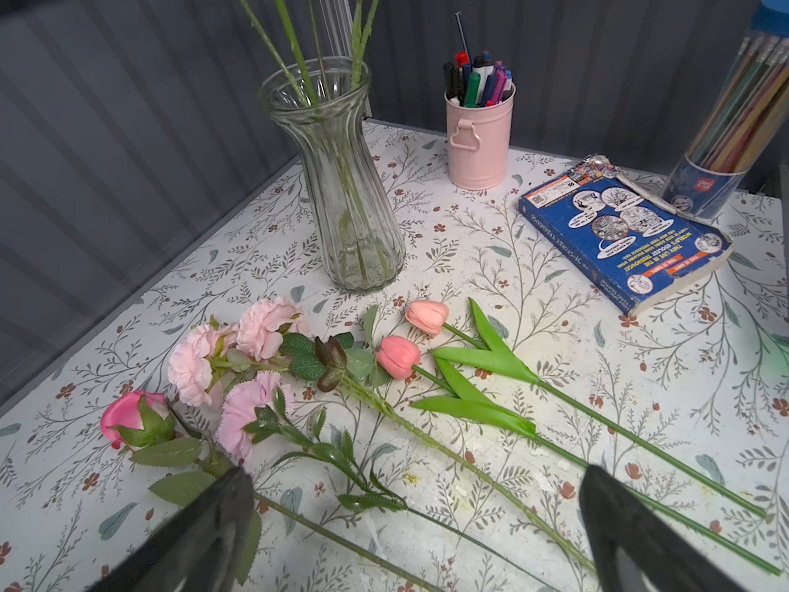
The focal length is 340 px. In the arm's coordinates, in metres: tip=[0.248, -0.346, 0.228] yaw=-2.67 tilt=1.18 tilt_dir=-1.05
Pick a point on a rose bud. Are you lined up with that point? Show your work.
Rose bud: pixel (132, 414)
Going straight down, the gripper lands at: (450, 554)
Gap right in the picture ≈ -0.285 m
Gap up in the picture ≈ 0.098 m
Picture right, in the arm's axes = (cos(yaw), sin(yaw)) = (cos(-2.67), sin(-2.67)) = (-0.891, -0.454)
Picture up, in the arm's axes = (-sin(yaw), cos(yaw)) = (0.454, -0.891)
Move = gap right × picture right + gap up × picture up = -0.285 × (-0.891, -0.454) + 0.098 × (0.454, -0.891) = (0.298, 0.042) m
New position = tip + move = (0.248, -0.346) + (0.298, 0.042) = (0.546, -0.304) m
Length of the move = √(0.298² + 0.042²) = 0.301 m
Lined up (within 0.02 m)? 0.301 ≥ 0.02, so no
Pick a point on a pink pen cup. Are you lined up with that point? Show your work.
Pink pen cup: pixel (478, 132)
Going straight down, the gripper lands at: (450, 554)
Gap right in the picture ≈ 0.072 m
Gap up in the picture ≈ 0.410 m
Picture right, in the arm's axes = (cos(yaw), sin(yaw)) = (cos(-2.67), sin(-2.67)) = (-0.891, -0.454)
Picture up, in the arm's axes = (-sin(yaw), cos(yaw)) = (0.454, -0.891)
Move = gap right × picture right + gap up × picture up = 0.072 × (-0.891, -0.454) + 0.410 × (0.454, -0.891) = (0.122, -0.398) m
New position = tip + move = (0.248, -0.346) + (0.122, -0.398) = (0.370, -0.744) m
Length of the move = √(0.122² + (-0.398)²) = 0.416 m
Lined up (within 0.02 m)? 0.416 ≥ 0.02, so no
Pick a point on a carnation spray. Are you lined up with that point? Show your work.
Carnation spray: pixel (223, 354)
Going straight down, the gripper lands at: (450, 554)
Gap right in the picture ≈ -0.211 m
Gap up in the picture ≈ 0.149 m
Picture right, in the arm's axes = (cos(yaw), sin(yaw)) = (cos(-2.67), sin(-2.67)) = (-0.891, -0.454)
Picture up, in the arm's axes = (-sin(yaw), cos(yaw)) = (0.454, -0.891)
Move = gap right × picture right + gap up × picture up = -0.211 × (-0.891, -0.454) + 0.149 × (0.454, -0.891) = (0.256, -0.037) m
New position = tip + move = (0.248, -0.346) + (0.256, -0.037) = (0.504, -0.383) m
Length of the move = √(0.256² + (-0.037)²) = 0.259 m
Lined up (within 0.02 m)? 0.259 ≥ 0.02, so no
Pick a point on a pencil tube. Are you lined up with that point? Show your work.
Pencil tube: pixel (743, 106)
Going straight down, the gripper lands at: (450, 554)
Gap right in the picture ≈ 0.307 m
Gap up in the picture ≈ 0.306 m
Picture right, in the arm's axes = (cos(yaw), sin(yaw)) = (cos(-2.67), sin(-2.67)) = (-0.891, -0.454)
Picture up, in the arm's axes = (-sin(yaw), cos(yaw)) = (0.454, -0.891)
Move = gap right × picture right + gap up × picture up = 0.307 × (-0.891, -0.454) + 0.306 × (0.454, -0.891) = (-0.135, -0.412) m
New position = tip + move = (0.248, -0.346) + (-0.135, -0.412) = (0.113, -0.758) m
Length of the move = √((-0.135)² + (-0.412)²) = 0.434 m
Lined up (within 0.02 m)? 0.434 ≥ 0.02, so no
